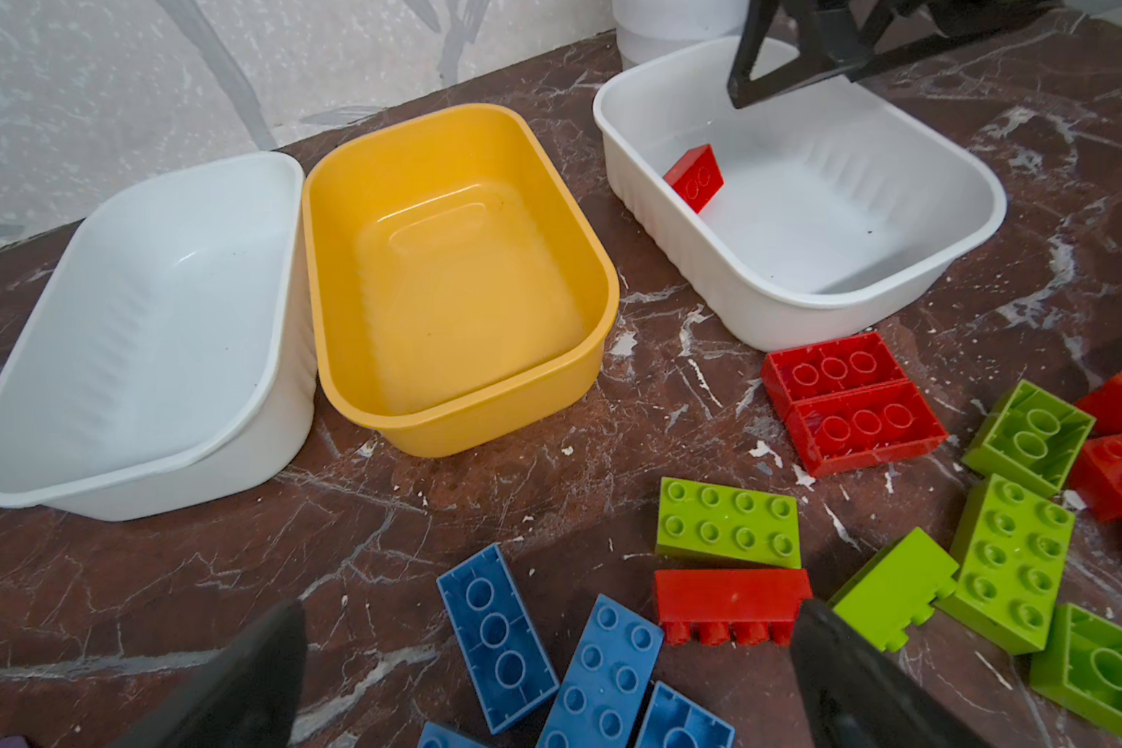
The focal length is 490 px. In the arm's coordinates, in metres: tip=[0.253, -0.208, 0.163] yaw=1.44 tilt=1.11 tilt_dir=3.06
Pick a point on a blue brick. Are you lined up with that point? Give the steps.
Blue brick: at (503, 652)
Where the gripper would land if it went straight down: (574, 695)
Error right in the picture ≈ -0.031 m
Error up in the picture ≈ 0.016 m
Picture right, in the arm's axes = (cos(yaw), sin(yaw)) = (cos(1.44), sin(1.44)) = (0.130, 0.991)
Picture up, in the arm's axes = (-sin(yaw), cos(yaw)) = (-0.991, 0.130)
Move = error right · picture right + error up · picture up = -0.031 · (0.130, 0.991) + 0.016 · (-0.991, 0.130) = (-0.020, -0.029) m
New position = tip + move = (0.253, -0.208) + (-0.020, -0.029) = (0.233, -0.237) m
Distance to move = √((-0.020)² + (-0.029)²) = 0.035 m
Lined up (within 0.02 m)? 0.035 ≥ 0.02, so no
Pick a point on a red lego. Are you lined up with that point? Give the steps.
Red lego: at (731, 604)
Where the gripper would land if it went straight down: (574, 695)
Error right in the picture ≈ 0.067 m
Error up in the picture ≈ 0.029 m
Picture right, in the arm's axes = (cos(yaw), sin(yaw)) = (cos(1.44), sin(1.44)) = (0.130, 0.991)
Picture up, in the arm's axes = (-sin(yaw), cos(yaw)) = (-0.991, 0.130)
Move = error right · picture right + error up · picture up = 0.067 · (0.130, 0.991) + 0.029 · (-0.991, 0.130) = (-0.020, 0.070) m
New position = tip + move = (0.253, -0.208) + (-0.020, 0.070) = (0.233, -0.138) m
Distance to move = √((-0.020)² + 0.070²) = 0.073 m
Lined up (within 0.02 m)? 0.073 ≥ 0.02, so no
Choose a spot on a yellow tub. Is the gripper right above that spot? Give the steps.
Yellow tub: at (460, 270)
Where the gripper would land if it went straight down: (574, 695)
Error right in the picture ≈ -0.077 m
Error up in the picture ≈ 0.252 m
Picture right, in the arm's axes = (cos(yaw), sin(yaw)) = (cos(1.44), sin(1.44)) = (0.130, 0.991)
Picture up, in the arm's axes = (-sin(yaw), cos(yaw)) = (-0.991, 0.130)
Move = error right · picture right + error up · picture up = -0.077 · (0.130, 0.991) + 0.252 · (-0.991, 0.130) = (-0.260, -0.044) m
New position = tip + move = (0.253, -0.208) + (-0.260, -0.044) = (-0.007, -0.252) m
Distance to move = √((-0.260)² + (-0.044)²) = 0.264 m
Lined up (within 0.02 m)? 0.264 ≥ 0.02, so no
